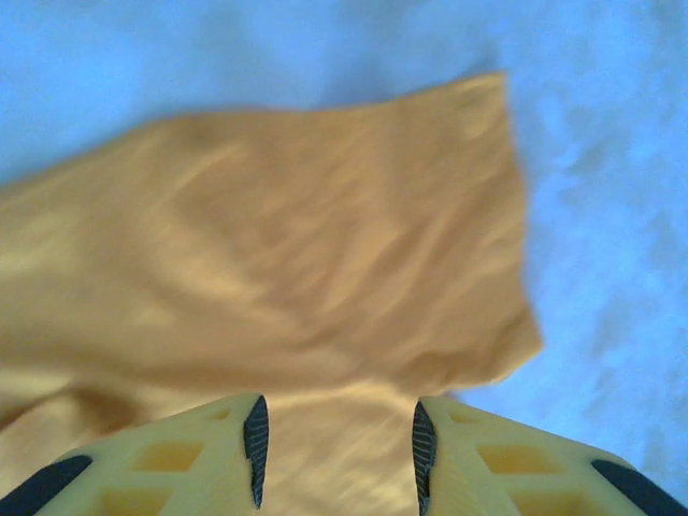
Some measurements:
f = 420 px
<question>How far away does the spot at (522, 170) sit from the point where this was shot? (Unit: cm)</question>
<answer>23.6 cm</answer>
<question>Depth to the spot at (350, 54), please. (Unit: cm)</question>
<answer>19.4 cm</answer>
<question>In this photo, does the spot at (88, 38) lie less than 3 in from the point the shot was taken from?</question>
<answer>no</answer>
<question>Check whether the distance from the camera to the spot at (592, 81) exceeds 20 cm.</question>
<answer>yes</answer>
